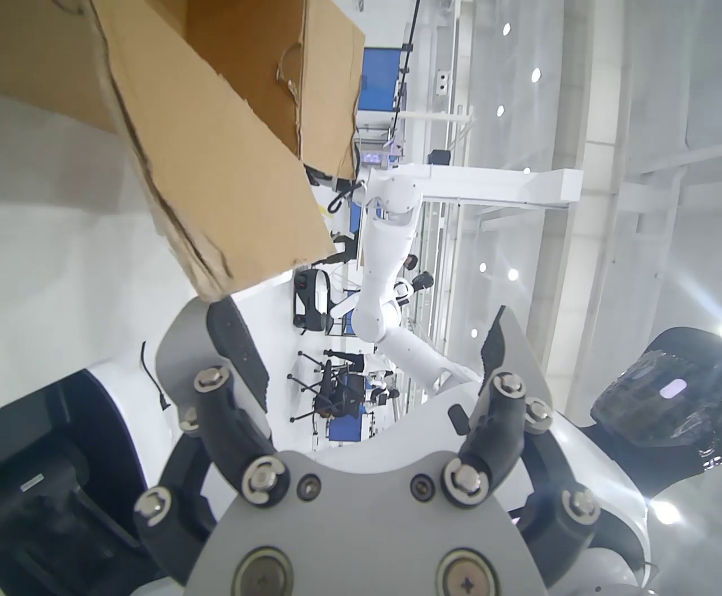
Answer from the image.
Under 3m from the camera, pixel (550, 219)? Answer: No
Compute the depth of pixel (555, 244) in camera coordinates. Give it in m. Answer: 5.13m
How far away from the viewer does pixel (258, 570) sit, in m? Answer: 0.05m
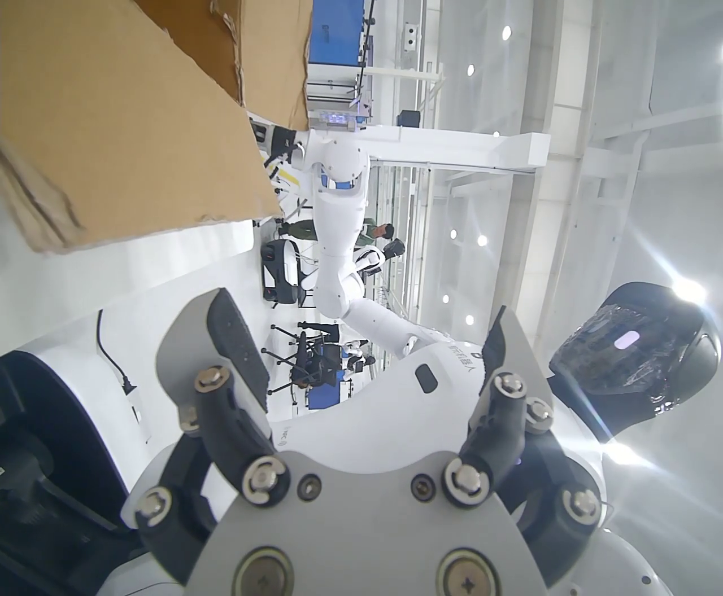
Under 4m from the camera, pixel (261, 335)? Answer: Yes
Compute the depth of pixel (303, 367) in camera coordinates. Give it in m. Answer: 3.39m
How far away from the viewer does pixel (196, 364) sit, in m? Answer: 0.08m
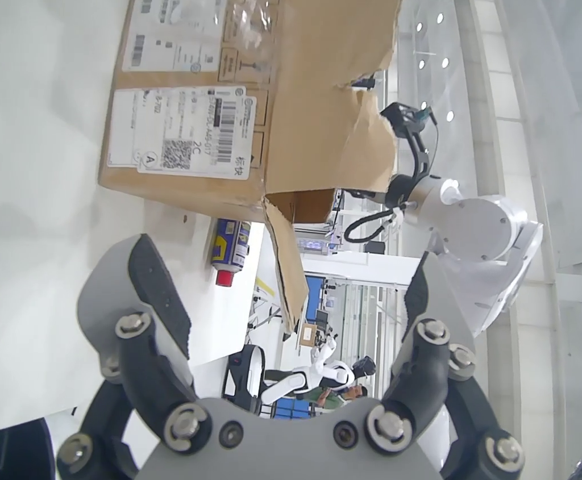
Under 0.28m from the camera, pixel (277, 119)? Answer: Yes
Compute the depth of pixel (193, 69) in camera coordinates. Give it in m. Answer: 0.24m
How far away from the viewer does pixel (174, 138) sit, in m? Answer: 0.24m
